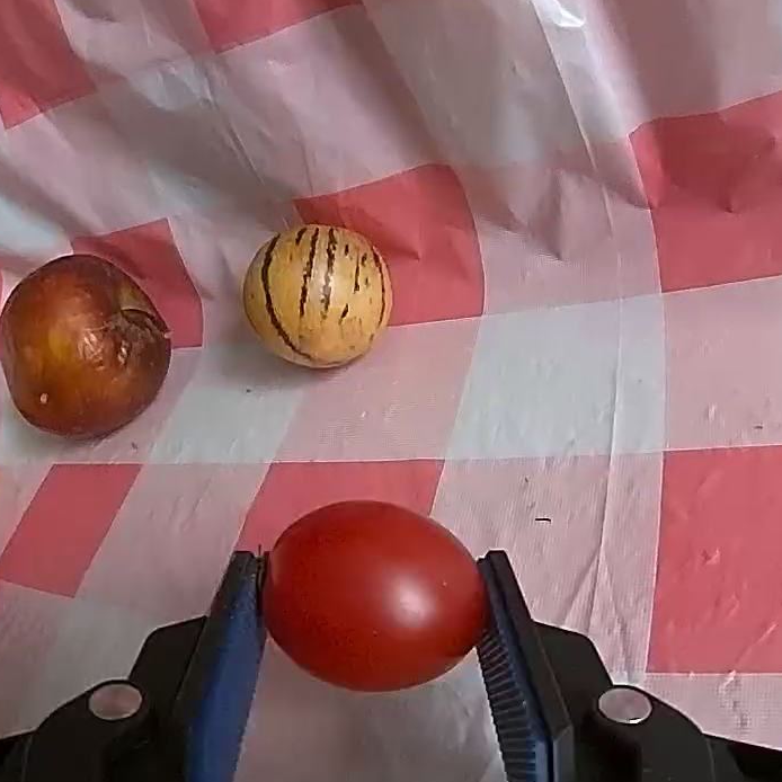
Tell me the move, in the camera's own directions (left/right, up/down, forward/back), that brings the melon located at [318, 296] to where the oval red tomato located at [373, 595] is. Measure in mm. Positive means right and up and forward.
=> 15, -59, -101
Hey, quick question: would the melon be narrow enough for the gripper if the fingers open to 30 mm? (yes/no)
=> No.
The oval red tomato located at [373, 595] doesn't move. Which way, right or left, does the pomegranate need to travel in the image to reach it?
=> right
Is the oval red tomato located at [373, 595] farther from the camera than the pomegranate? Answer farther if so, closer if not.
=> closer
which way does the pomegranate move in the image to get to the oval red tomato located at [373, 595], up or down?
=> down
